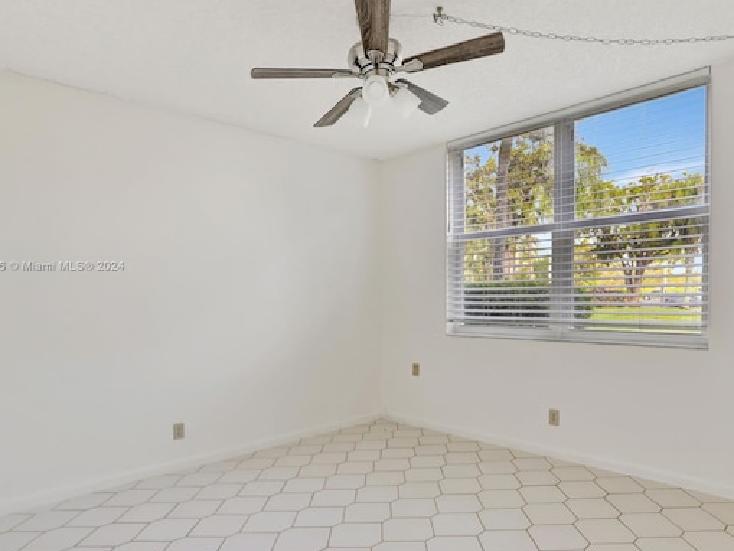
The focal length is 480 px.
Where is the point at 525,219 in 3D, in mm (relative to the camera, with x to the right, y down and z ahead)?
(1114, -390, 3293)

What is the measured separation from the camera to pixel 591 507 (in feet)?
7.83

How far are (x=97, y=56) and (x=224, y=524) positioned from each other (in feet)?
7.71

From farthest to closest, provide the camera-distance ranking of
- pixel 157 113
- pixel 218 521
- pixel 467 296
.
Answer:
pixel 467 296
pixel 157 113
pixel 218 521

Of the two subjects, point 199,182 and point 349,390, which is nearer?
point 199,182

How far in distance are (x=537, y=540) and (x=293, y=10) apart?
2494mm

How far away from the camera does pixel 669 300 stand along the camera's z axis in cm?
257

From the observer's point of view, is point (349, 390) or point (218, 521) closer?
point (218, 521)

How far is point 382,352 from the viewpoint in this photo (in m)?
4.26

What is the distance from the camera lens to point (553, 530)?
85.9 inches

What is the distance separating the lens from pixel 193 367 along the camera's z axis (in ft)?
10.6

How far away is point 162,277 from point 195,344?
48 cm

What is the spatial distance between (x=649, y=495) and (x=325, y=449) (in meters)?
2.03

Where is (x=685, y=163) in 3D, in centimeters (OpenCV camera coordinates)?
(177, -62, 254)

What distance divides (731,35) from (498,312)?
2085mm

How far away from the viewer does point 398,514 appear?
7.90 feet

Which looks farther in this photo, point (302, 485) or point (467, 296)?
point (467, 296)

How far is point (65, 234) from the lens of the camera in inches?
110

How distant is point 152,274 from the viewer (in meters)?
3.07

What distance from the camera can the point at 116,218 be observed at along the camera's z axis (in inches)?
116

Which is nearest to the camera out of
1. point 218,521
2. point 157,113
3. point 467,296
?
point 218,521

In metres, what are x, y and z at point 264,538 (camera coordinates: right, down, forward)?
(-0.46, 1.19, 2.24)

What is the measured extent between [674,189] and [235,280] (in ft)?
9.23
